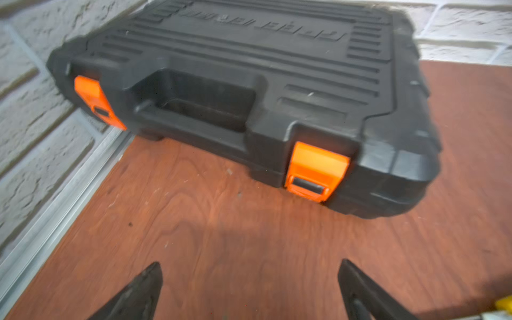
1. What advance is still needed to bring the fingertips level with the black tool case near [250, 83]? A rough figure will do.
The black tool case near [250, 83] is 4 inches ahead.
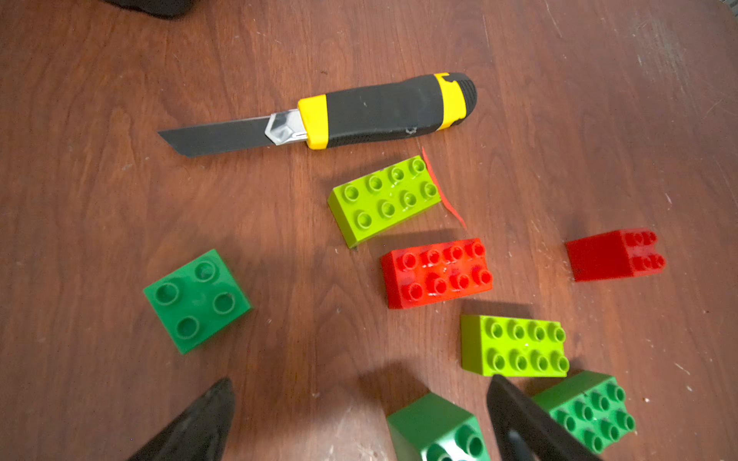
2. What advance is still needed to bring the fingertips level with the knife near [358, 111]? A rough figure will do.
The knife near [358, 111] is 5 inches ahead.
